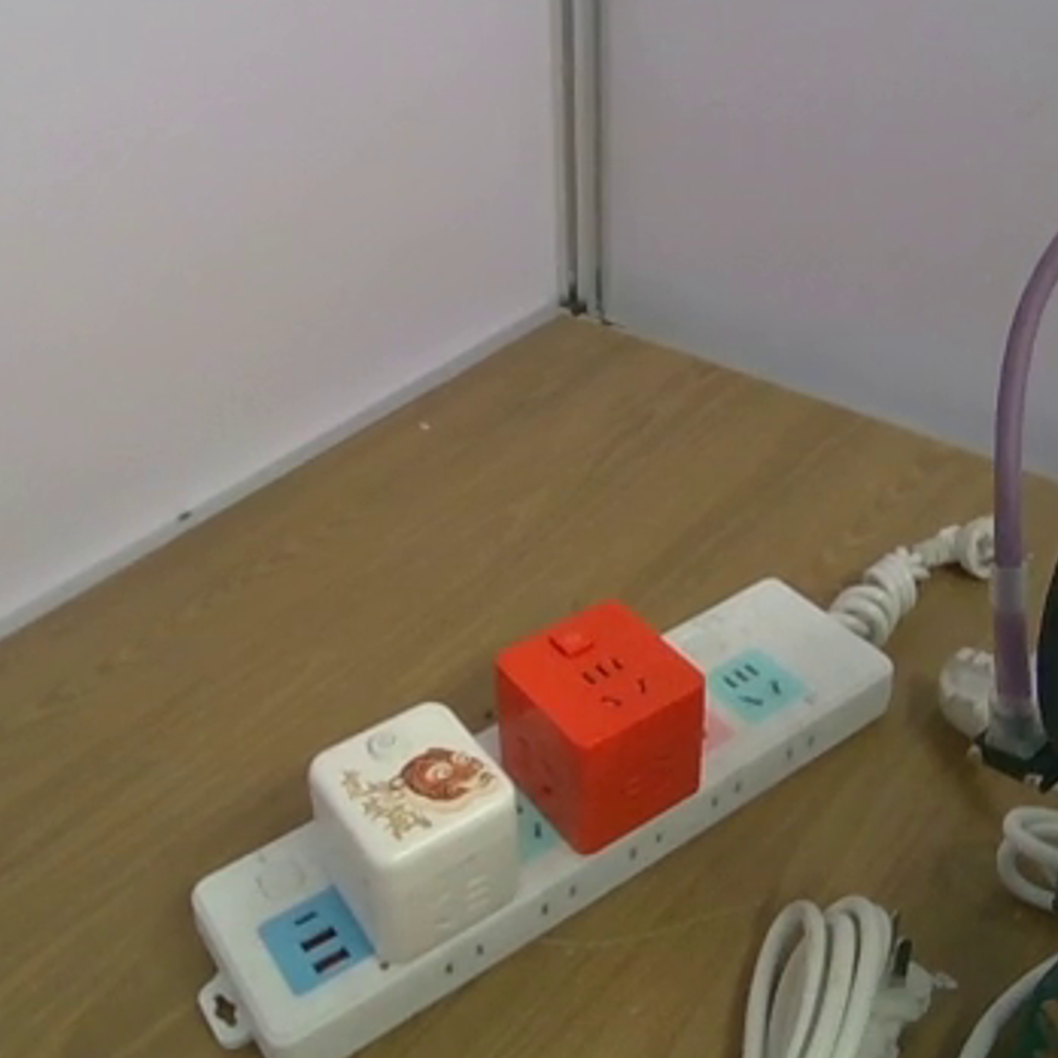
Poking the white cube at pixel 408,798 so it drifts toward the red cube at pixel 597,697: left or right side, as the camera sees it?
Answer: left
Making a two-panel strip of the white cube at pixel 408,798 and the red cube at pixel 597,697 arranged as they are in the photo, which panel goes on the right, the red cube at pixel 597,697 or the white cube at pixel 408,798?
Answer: the red cube
